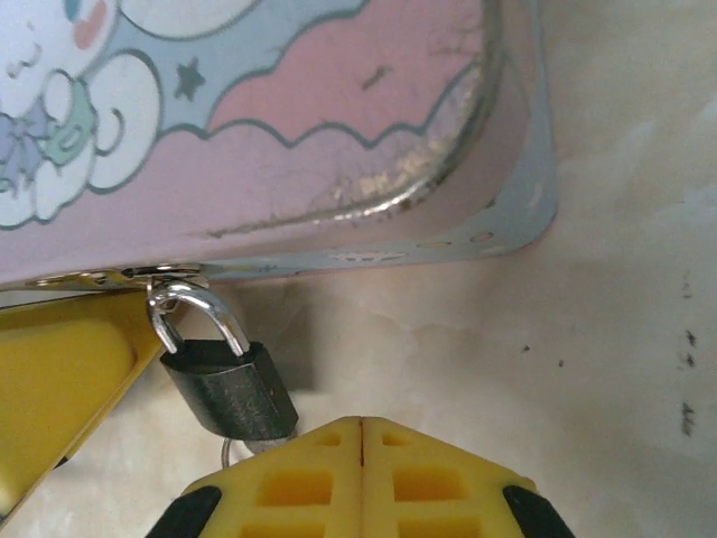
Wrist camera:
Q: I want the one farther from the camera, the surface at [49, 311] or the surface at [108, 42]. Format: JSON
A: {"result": "surface at [49, 311]"}
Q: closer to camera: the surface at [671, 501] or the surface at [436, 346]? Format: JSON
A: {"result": "surface at [671, 501]"}
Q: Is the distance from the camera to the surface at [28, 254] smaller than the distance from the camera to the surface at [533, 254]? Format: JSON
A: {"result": true}
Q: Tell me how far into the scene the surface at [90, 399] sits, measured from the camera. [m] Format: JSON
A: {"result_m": 0.100}
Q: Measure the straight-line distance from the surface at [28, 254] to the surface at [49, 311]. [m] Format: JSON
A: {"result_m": 0.036}
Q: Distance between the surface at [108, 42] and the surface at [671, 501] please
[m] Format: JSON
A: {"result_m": 0.132}
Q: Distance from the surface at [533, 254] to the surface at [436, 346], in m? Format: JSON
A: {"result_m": 0.034}
